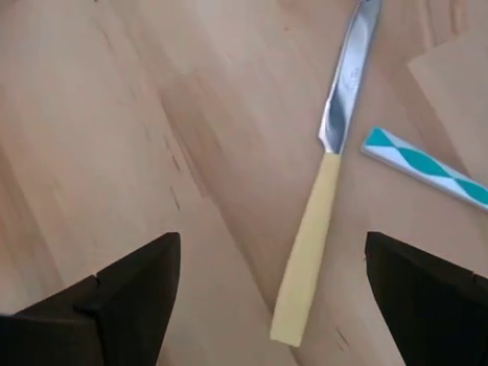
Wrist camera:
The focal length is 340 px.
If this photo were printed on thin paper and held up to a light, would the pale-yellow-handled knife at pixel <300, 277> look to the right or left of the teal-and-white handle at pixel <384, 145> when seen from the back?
Right

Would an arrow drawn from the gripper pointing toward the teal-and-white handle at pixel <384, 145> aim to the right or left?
Right

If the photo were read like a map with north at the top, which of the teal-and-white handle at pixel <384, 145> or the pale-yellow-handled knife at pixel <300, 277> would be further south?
The pale-yellow-handled knife

